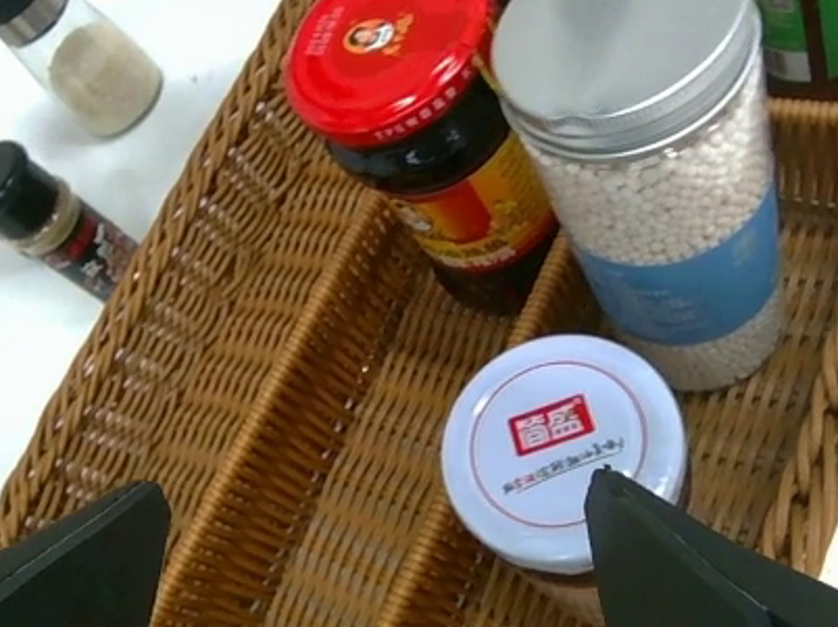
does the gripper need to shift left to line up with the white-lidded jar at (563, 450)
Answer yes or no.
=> No.
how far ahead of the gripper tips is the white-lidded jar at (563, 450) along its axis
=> 1.5 in forward.
